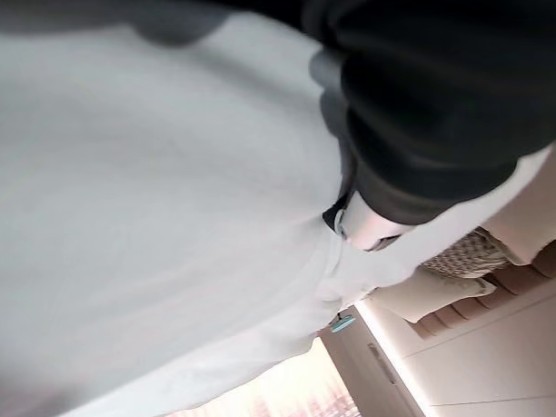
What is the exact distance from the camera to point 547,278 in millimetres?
1035

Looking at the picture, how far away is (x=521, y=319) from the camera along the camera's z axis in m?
1.127

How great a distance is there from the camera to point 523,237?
3.123ft

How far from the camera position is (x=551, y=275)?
102.2 cm
